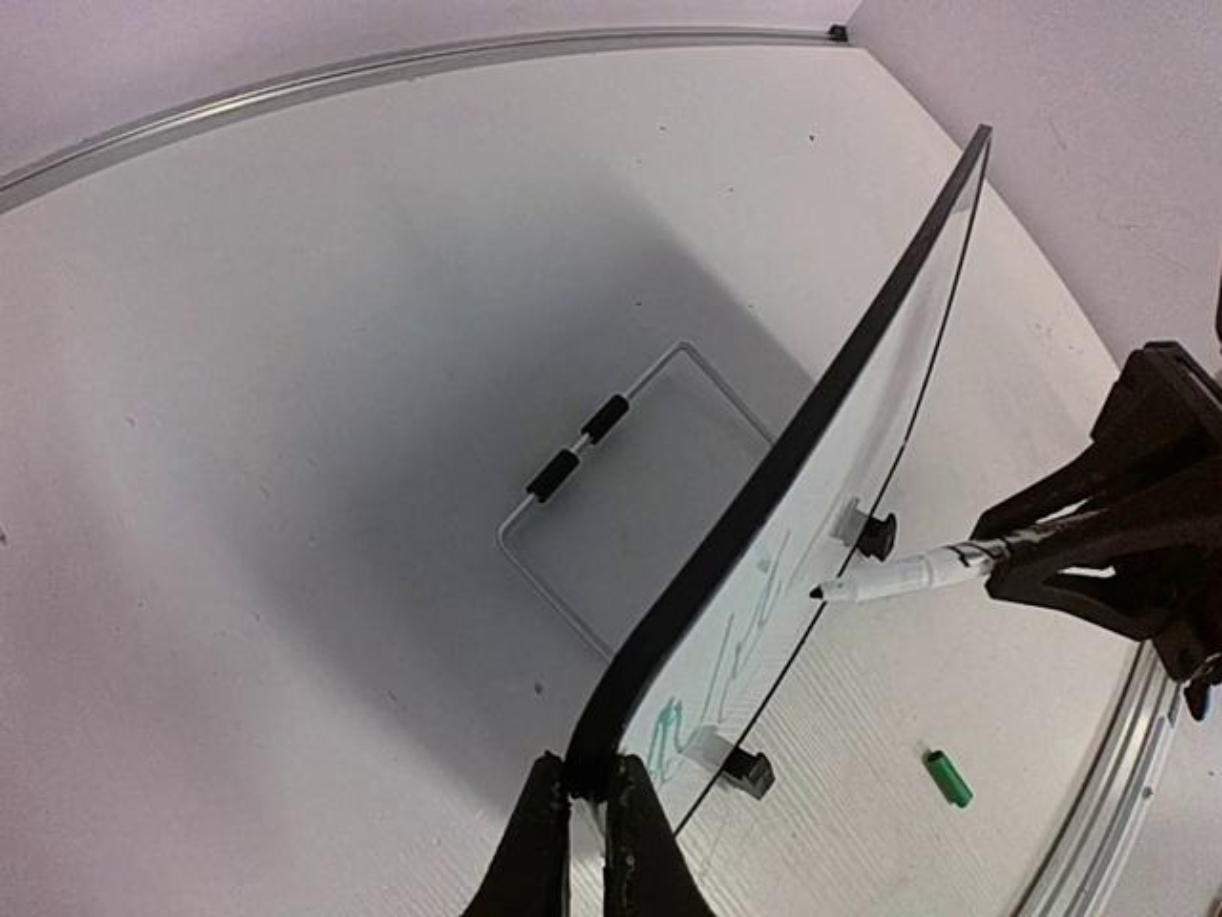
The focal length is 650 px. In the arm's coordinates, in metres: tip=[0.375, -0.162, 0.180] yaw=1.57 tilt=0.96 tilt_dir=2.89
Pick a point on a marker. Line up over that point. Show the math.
Marker: pixel (961, 562)
Going straight down, the gripper lands at: (450, 757)
Error right in the image ~ 0.101 m
Error up in the image ~ 0.044 m
Image right, in the arm's axes = (cos(yaw), sin(yaw)) = (cos(1.57), sin(1.57)) = (0.001, 1.000)
Image up, in the arm's axes = (-sin(yaw), cos(yaw)) = (-1.000, 0.001)
Move = error right * image right + error up * image up = 0.101 * (0.001, 1.000) + 0.044 * (-1.000, 0.001) = (-0.044, 0.101) m
Target = tip + move = (0.375, -0.162) + (-0.044, 0.101) = (0.331, -0.061) m
Length of the move = sqrt((-0.044)**2 + 0.101**2) = 0.110 m
Lined up already (within 0.02 m)? 0.110 >= 0.02, so no
